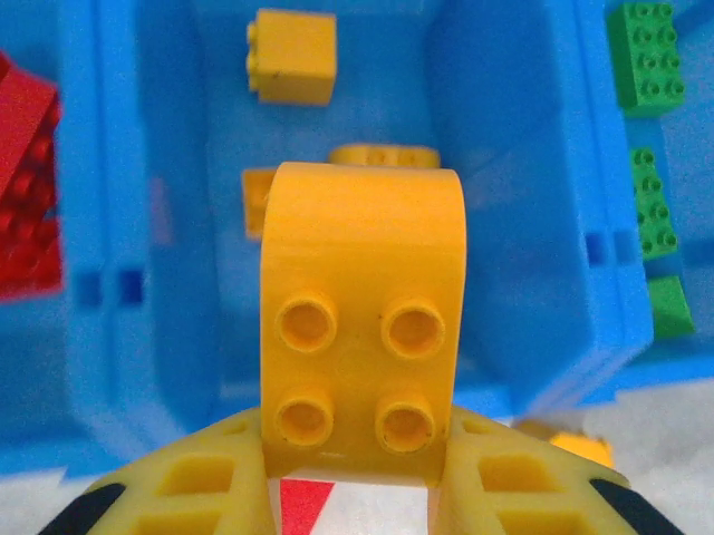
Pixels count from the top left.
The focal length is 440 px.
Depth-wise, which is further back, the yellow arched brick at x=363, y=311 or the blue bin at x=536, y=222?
The blue bin.

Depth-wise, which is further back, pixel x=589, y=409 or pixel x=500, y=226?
Pixel x=589, y=409.

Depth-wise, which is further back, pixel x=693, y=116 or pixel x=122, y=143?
Pixel x=693, y=116.

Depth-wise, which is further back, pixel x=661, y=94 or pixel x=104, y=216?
Pixel x=661, y=94.

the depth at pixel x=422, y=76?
253 mm.

